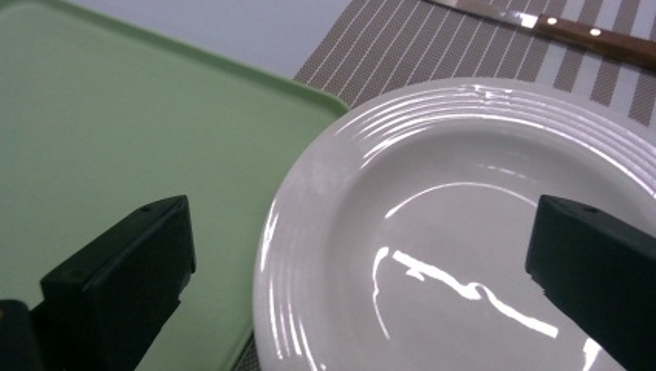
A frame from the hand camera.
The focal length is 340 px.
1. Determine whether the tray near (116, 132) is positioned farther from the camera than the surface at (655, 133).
Yes.
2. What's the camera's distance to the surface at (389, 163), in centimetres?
18.1 cm.
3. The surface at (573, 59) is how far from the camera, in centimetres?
22.9 cm.
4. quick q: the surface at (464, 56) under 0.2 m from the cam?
No.
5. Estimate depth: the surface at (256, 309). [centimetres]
14.8 cm.
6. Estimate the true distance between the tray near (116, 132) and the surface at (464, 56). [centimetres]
25.5 cm.
